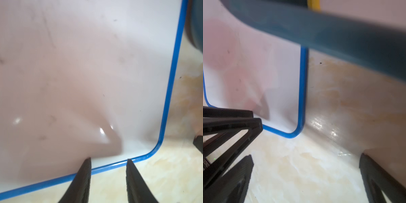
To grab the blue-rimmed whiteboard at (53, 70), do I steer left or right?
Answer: left
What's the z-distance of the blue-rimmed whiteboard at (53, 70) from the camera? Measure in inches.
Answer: 2.8
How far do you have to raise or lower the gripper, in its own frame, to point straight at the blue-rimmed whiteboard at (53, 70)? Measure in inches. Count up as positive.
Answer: +2.8
